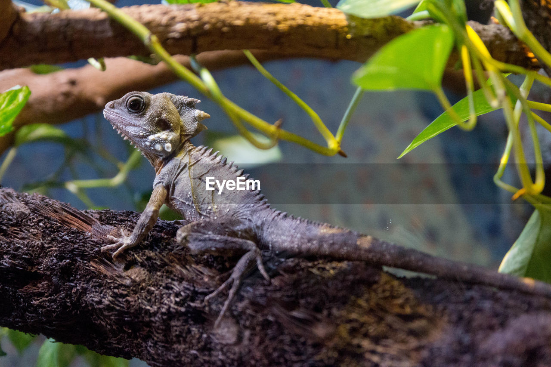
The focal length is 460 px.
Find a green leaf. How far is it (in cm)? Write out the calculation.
Location: (450, 121)
Opposite edges: (397, 157), (515, 99)
Apparent size = √((515 - 397)² + (157 - 99)²) = 131 px
True size ≈ 8.0 cm
Depth = focal length × true size / apparent size = 460 × 8.0 / 131 = 28.1 cm
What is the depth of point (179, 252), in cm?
27.7
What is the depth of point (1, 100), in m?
0.327
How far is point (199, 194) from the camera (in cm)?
31.7
